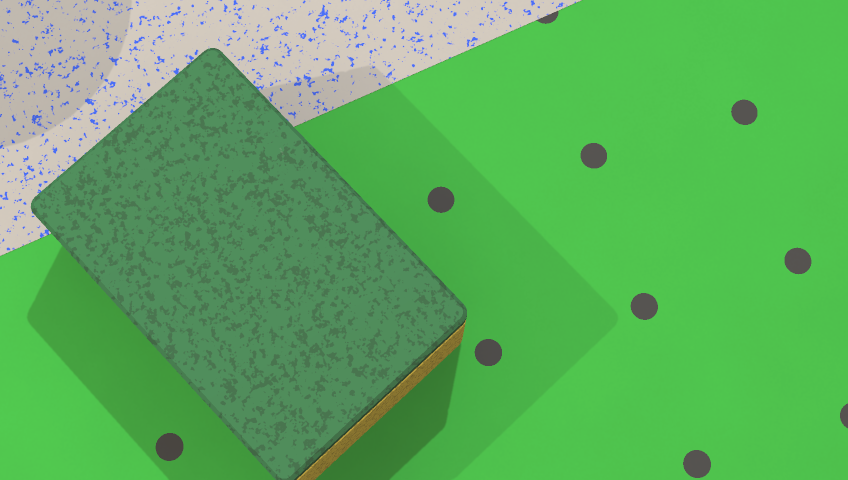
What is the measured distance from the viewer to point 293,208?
1.183 ft

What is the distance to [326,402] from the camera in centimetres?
35.1

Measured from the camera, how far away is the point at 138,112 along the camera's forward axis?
1.200 ft

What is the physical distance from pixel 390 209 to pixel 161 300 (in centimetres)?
7.2

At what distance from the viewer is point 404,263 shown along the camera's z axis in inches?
14.09

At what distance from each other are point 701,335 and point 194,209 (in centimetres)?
13.3

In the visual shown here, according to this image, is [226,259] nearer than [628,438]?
Yes

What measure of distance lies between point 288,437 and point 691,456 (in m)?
0.11

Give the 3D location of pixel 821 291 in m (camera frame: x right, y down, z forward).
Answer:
(0.103, 0.013, 0.396)

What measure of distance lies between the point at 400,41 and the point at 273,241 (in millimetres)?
80

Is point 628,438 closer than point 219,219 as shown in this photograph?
No

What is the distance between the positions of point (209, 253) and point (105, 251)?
2.4 centimetres

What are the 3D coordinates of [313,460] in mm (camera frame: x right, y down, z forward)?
(-25, 50, 349)

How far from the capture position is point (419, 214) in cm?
40.0

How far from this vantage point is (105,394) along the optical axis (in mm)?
389

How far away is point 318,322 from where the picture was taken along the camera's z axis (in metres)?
0.35

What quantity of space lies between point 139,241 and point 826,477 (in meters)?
0.18

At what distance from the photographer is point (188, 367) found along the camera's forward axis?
1.156 feet

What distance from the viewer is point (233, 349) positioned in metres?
0.35

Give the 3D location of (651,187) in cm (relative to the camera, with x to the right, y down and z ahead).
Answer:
(6.0, -1.4, 40.2)
